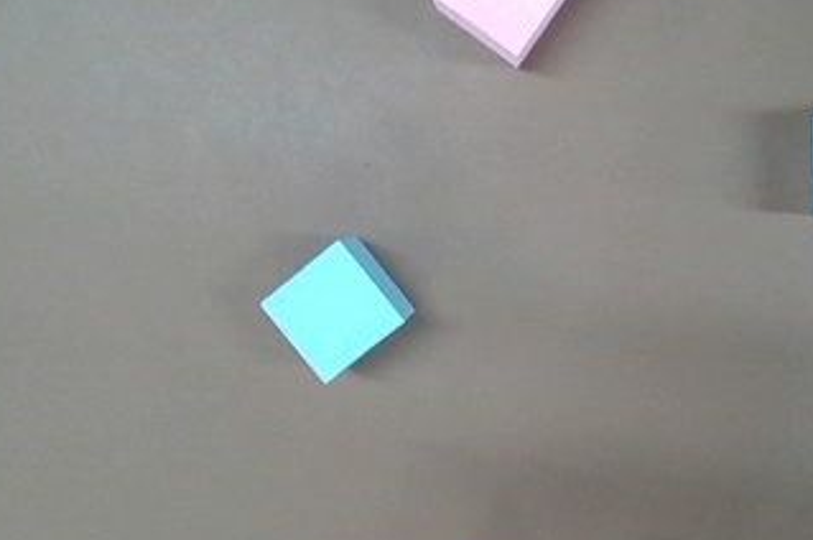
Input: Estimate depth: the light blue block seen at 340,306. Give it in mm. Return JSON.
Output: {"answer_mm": 564}
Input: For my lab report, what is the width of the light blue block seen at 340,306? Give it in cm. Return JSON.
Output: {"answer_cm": 6.8}
